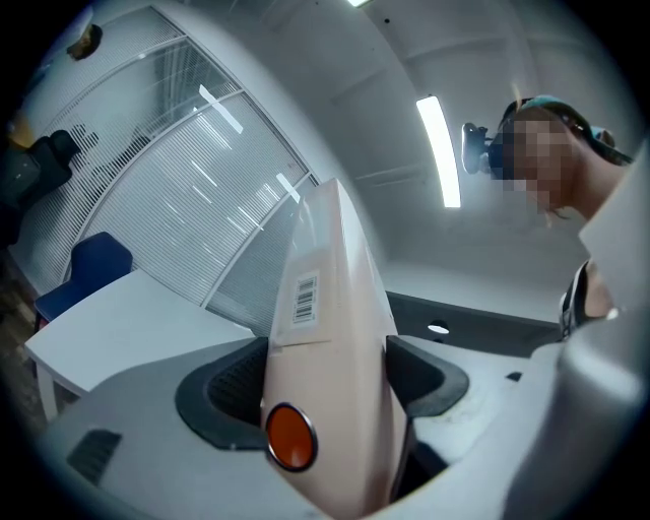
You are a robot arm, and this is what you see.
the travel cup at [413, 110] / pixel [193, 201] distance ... Not visible
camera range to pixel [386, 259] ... 9.1 feet
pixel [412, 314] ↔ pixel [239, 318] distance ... 11.4 feet
